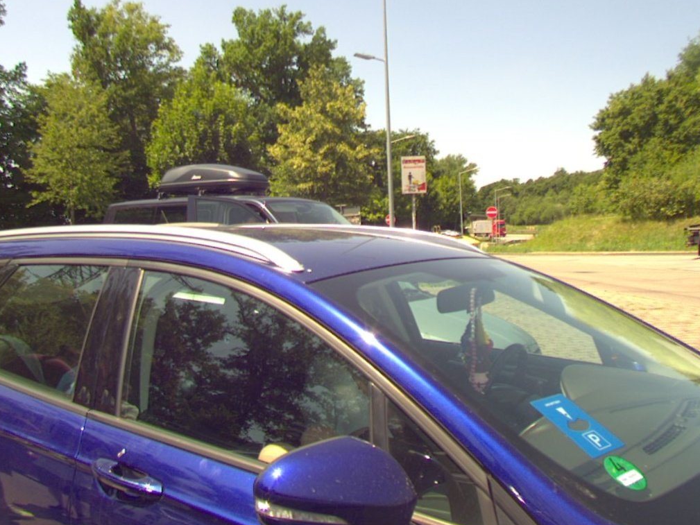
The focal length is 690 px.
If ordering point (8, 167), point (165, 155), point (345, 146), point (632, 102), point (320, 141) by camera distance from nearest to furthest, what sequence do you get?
point (345, 146), point (320, 141), point (165, 155), point (8, 167), point (632, 102)

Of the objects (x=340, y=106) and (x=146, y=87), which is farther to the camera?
(x=146, y=87)

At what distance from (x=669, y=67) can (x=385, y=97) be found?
108 ft

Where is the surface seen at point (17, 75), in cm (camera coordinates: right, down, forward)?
(-2036, -1107, 4012)

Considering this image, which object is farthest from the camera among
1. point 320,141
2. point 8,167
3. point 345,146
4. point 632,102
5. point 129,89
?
point 632,102

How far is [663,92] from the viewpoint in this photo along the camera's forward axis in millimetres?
48492

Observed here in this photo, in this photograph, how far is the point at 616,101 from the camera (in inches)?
2052

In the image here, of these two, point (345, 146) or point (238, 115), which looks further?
point (238, 115)

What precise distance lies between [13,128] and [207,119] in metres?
13.0

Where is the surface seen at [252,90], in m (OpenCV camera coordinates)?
(-10.27, -17.52, 70.91)

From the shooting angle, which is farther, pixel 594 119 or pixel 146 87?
pixel 594 119

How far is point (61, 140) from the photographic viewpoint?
29.4m

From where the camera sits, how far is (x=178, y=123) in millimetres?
34230

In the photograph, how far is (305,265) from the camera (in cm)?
257

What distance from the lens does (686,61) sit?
5064 cm

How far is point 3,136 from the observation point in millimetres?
37732

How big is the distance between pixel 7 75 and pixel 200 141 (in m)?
16.4

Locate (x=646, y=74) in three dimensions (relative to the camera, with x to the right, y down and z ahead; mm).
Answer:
(20469, -12754, 49671)

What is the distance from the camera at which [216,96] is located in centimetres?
3447

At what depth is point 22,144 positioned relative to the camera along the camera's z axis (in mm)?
36671

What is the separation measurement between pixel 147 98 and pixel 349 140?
30860 mm

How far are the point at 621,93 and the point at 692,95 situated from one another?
4430 mm

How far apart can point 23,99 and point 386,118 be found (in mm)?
30680
